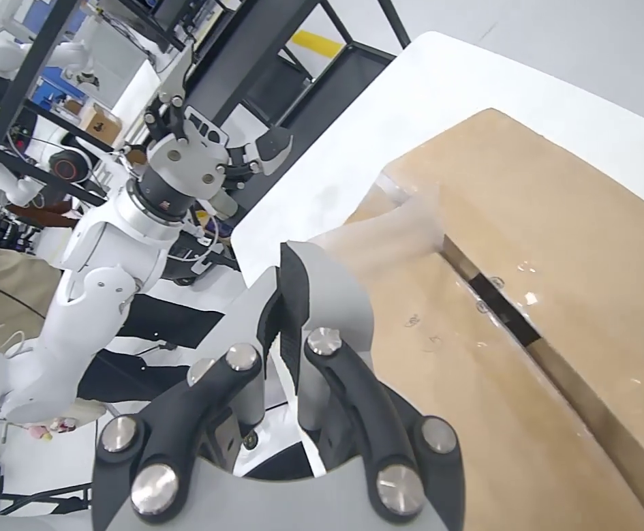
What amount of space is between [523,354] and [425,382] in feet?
0.235

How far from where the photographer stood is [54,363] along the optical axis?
415 millimetres

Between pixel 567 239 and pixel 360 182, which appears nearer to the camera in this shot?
pixel 567 239

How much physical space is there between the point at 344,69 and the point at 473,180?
2.973 ft

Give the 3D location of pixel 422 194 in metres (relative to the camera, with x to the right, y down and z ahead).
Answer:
(0.092, -0.063, 0.310)

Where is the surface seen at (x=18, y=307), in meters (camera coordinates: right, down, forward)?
(-0.686, 0.102, 0.675)

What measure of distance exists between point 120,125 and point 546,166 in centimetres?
189.5

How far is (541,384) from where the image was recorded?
0.742 feet

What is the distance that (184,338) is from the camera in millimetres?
1016

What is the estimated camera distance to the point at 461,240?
27.9cm

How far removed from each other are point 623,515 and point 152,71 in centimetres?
226.8

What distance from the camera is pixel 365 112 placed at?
620 millimetres

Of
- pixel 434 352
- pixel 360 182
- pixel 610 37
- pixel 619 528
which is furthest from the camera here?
pixel 610 37

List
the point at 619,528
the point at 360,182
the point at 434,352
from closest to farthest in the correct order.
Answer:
the point at 619,528 < the point at 434,352 < the point at 360,182

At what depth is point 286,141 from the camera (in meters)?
0.317

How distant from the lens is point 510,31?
1067 millimetres

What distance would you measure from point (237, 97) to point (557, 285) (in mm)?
691

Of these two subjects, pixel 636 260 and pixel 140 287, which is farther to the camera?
pixel 140 287

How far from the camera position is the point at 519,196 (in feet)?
0.873

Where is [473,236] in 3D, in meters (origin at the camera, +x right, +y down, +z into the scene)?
(0.122, -0.021, 0.274)

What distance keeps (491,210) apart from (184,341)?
0.992 m

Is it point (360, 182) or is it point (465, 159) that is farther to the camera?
point (360, 182)

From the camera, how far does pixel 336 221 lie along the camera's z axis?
1.885ft
